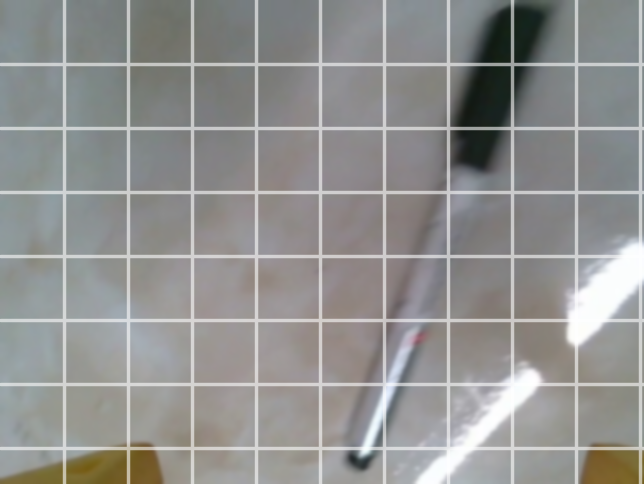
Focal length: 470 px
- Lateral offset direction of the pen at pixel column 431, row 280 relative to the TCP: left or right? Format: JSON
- {"result": "right"}
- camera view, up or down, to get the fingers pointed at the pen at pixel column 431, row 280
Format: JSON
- {"result": "up"}
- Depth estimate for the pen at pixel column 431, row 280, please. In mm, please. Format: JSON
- {"result_mm": 141}
